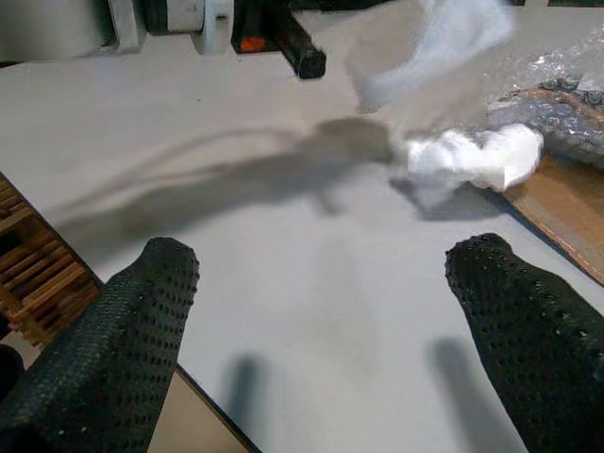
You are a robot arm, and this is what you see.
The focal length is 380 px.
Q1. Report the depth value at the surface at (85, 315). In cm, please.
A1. Approx. 6.5cm

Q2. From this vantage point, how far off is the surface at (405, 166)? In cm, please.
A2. Approx. 23.7cm

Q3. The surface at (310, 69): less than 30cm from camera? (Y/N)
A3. Y

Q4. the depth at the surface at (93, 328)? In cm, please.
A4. Approx. 6.2cm

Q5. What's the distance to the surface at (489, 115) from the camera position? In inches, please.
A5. Approx. 8.8in

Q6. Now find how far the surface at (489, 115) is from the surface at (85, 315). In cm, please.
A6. Approx. 22.9cm

